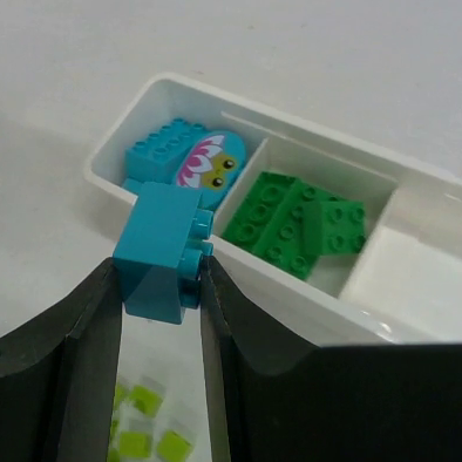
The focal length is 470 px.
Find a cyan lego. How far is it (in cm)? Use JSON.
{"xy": [161, 248], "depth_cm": 13.2}
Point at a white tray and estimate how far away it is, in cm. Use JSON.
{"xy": [450, 267], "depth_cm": 27.9}
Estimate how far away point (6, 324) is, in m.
0.331
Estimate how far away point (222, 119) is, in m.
0.318
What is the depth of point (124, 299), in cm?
14.7
